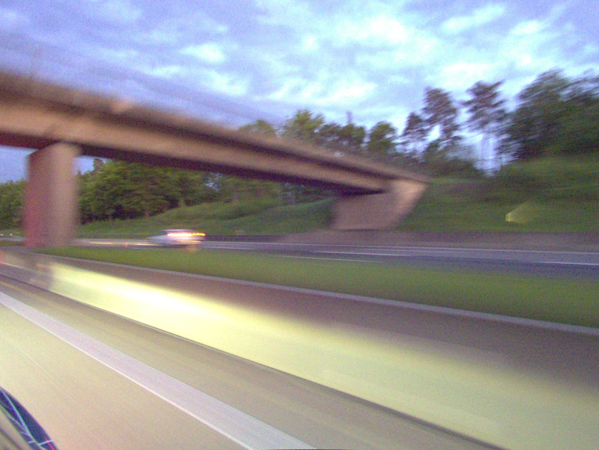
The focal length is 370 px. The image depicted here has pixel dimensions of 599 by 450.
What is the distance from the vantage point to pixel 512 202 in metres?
28.0

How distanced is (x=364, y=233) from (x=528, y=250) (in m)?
12.7

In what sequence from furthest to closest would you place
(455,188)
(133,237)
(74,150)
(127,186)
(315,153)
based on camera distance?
(127,186) → (133,237) → (455,188) → (315,153) → (74,150)

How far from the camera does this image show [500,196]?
28.6 metres

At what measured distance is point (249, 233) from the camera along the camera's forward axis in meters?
44.4

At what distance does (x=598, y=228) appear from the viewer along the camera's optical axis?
21798mm

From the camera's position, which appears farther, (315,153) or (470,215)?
(470,215)

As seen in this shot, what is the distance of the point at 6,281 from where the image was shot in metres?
11.2

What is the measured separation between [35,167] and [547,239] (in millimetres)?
27553

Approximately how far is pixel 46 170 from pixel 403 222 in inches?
952

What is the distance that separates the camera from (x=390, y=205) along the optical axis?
31749 millimetres

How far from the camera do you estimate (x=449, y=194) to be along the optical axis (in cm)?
3211

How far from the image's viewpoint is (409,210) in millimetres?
33304

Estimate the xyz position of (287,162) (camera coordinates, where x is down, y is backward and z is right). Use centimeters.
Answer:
(-380, -2360, -73)

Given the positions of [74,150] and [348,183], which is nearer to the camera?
[74,150]

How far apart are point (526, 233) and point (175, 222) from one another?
52.7 m

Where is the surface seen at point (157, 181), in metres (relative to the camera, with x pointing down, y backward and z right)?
(-8.90, -80.05, -30.06)

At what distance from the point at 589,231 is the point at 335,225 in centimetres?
2011

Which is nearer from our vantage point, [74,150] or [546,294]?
[546,294]

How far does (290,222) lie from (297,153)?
65.0ft

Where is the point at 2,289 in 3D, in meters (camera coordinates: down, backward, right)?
(1.57, -9.56, -7.39)

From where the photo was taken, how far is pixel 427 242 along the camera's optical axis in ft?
91.5

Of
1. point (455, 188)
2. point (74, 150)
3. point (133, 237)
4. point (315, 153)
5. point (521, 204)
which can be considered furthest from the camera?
point (133, 237)
